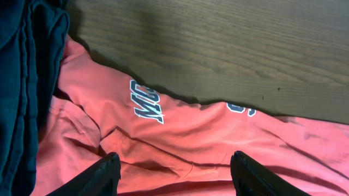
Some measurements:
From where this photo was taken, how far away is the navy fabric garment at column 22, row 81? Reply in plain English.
The z-distance from the camera to the navy fabric garment at column 22, row 81 is 6.3 in.
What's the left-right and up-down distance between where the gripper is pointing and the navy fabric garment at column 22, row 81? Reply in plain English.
To point right at the navy fabric garment at column 22, row 81, I need to shift 5.5 in left and 0.6 in up.
